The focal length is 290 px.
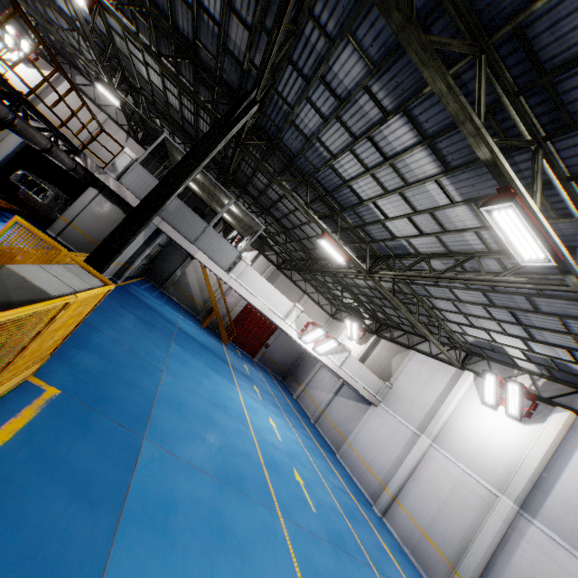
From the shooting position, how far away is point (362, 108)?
7.22m

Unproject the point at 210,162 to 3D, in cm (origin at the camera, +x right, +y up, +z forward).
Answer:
(-501, 813, 1852)

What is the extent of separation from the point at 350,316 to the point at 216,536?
22.6m

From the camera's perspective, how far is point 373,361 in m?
20.8

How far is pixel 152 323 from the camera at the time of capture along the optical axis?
46.3ft

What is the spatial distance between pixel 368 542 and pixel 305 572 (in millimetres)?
5066

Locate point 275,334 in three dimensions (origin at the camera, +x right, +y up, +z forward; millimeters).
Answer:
(-1347, -4389, 27812)

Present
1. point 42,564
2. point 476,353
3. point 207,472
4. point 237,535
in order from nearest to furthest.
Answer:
point 42,564, point 237,535, point 207,472, point 476,353

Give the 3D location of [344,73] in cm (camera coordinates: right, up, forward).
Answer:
(130, 503, 674)

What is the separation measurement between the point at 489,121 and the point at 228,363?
17.0 metres

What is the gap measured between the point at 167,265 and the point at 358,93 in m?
21.5

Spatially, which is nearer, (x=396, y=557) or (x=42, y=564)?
(x=42, y=564)

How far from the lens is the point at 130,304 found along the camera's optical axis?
47.0 feet

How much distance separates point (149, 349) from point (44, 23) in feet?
58.4

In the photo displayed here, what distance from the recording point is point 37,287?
3.52 meters

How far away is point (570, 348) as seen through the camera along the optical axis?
9477 mm

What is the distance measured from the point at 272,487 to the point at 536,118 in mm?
10490

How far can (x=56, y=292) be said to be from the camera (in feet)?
12.2

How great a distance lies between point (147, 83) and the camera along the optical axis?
1477 cm

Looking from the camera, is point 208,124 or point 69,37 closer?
point 208,124

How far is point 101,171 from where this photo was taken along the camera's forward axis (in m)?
12.2

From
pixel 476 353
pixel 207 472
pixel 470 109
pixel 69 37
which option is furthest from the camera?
pixel 69 37

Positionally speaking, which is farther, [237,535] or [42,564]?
[237,535]
